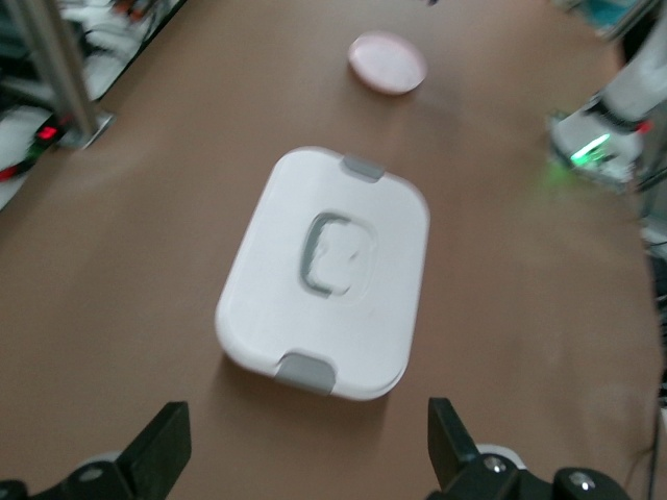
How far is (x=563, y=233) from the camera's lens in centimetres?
89.9

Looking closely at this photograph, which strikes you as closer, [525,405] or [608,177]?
[525,405]

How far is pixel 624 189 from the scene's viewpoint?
3.404ft

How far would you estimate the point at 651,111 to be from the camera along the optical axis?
2.959ft

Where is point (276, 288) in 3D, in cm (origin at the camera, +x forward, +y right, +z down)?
(49.3, -7.3, 4.1)

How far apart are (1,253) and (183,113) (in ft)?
1.237

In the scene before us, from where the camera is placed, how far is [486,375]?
0.687 m

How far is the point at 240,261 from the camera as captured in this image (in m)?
0.493

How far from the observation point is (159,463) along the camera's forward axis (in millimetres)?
124

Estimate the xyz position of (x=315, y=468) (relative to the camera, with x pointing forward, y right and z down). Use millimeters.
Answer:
(554, -30, 295)

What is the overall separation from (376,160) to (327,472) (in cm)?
57.9

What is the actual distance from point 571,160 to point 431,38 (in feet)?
1.631

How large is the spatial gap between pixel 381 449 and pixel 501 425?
21.4cm

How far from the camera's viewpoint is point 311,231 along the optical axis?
544mm

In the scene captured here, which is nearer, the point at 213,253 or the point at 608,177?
the point at 213,253

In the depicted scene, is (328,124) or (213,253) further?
(328,124)

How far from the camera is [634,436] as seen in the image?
0.714 m
